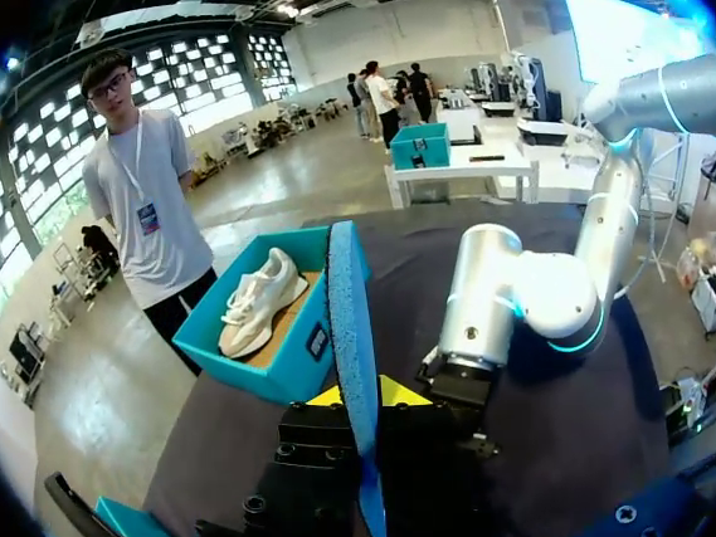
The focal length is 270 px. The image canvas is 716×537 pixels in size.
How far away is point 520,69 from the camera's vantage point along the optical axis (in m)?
2.280

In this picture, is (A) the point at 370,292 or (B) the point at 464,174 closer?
(A) the point at 370,292

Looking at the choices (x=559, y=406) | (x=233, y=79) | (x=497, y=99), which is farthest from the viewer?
(x=233, y=79)

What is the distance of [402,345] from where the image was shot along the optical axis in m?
0.472

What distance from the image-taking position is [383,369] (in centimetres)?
44.3

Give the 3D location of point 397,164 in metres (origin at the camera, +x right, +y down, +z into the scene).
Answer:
(0.199, -0.545, 1.304)

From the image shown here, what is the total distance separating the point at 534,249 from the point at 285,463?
2.242 ft

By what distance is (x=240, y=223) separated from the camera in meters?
3.448

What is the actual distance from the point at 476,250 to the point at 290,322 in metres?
0.435

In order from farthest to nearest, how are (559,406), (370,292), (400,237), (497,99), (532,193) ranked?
(497,99), (532,193), (400,237), (370,292), (559,406)

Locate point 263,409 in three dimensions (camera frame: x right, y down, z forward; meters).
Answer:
(-0.183, 0.266, 0.433)

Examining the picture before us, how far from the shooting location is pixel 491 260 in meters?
0.313

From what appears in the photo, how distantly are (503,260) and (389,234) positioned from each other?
0.487 metres

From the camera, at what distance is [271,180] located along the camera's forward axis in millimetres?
4742

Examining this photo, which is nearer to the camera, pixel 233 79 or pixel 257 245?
pixel 257 245

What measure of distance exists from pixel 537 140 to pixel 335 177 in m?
3.018

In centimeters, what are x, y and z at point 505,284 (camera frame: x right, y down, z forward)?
(18.3, 2.0, 29.5)

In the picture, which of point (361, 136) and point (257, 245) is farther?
point (361, 136)

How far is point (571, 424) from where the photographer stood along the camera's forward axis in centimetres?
24.8

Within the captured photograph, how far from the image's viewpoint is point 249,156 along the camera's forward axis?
7196mm

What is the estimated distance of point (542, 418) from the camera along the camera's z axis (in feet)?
0.919

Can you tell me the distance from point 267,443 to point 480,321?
0.402 meters

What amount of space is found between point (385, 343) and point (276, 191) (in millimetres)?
4072
